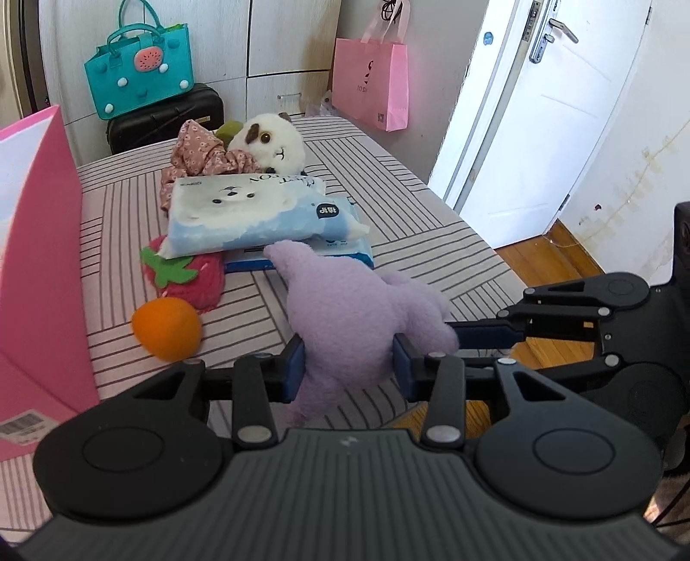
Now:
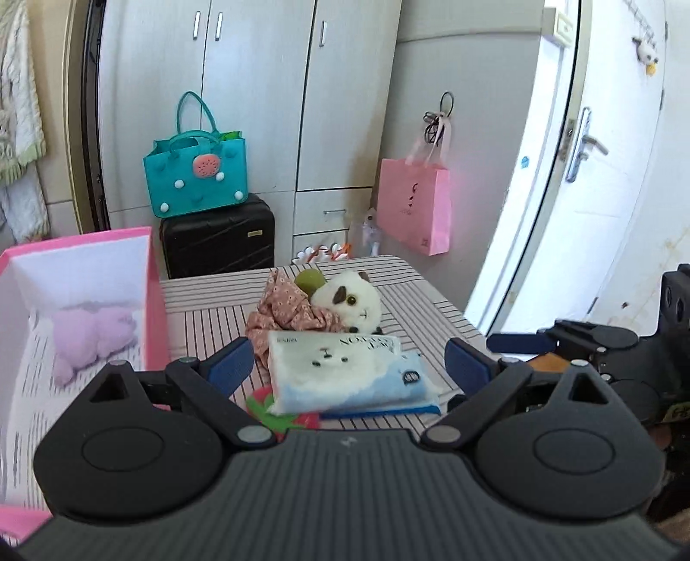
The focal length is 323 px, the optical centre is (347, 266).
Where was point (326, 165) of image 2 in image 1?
[278, 50]
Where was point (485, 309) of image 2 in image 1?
[448, 189]
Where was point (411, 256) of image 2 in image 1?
[369, 136]
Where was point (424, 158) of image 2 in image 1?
[380, 35]
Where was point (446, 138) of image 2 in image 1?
[405, 16]
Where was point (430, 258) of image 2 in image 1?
[389, 134]
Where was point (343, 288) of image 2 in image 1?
[256, 125]
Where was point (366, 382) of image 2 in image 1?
[269, 215]
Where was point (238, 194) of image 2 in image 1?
[184, 83]
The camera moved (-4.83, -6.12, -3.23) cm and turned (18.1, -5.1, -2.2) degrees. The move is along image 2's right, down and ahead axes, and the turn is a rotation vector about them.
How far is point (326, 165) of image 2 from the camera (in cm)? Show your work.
Same point in image 1: (278, 50)
Lens distortion: too large to triangulate
Depth ≈ 118.8 cm
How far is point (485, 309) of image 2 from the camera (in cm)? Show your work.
Same point in image 1: (448, 189)
Lens distortion: too large to triangulate
Depth ≈ 95.1 cm
